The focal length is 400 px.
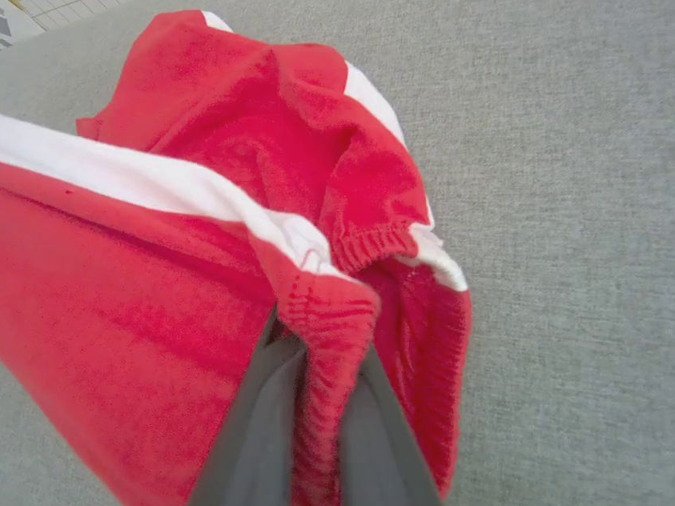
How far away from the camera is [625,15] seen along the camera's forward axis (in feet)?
0.557

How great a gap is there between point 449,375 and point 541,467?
0.038 meters

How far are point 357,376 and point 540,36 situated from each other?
0.587ft

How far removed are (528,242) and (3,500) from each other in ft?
0.960

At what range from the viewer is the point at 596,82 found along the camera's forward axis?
16.2 centimetres

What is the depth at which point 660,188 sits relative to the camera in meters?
0.141

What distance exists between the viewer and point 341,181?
159mm

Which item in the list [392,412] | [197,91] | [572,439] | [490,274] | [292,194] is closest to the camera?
[392,412]

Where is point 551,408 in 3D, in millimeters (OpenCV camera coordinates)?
(67, 49, 131)

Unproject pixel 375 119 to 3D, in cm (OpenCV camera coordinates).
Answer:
(1.6, -5.4, 16.2)

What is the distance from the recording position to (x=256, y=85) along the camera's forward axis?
0.186 m

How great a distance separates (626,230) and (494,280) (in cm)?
4.5

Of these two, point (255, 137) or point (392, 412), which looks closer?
point (392, 412)

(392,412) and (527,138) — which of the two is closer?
(392,412)

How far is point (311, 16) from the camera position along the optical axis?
0.235m

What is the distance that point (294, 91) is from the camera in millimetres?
171

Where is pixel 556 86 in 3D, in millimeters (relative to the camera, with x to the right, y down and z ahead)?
(88, -67, 166)

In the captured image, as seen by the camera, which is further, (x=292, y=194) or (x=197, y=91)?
(x=197, y=91)

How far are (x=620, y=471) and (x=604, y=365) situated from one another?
3.0cm

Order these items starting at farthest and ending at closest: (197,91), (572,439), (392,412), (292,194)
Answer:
(197,91) > (292,194) > (572,439) > (392,412)

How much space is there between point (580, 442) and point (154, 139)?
0.222 metres

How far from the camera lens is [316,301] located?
81 mm

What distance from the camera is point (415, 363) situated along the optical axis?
138 millimetres
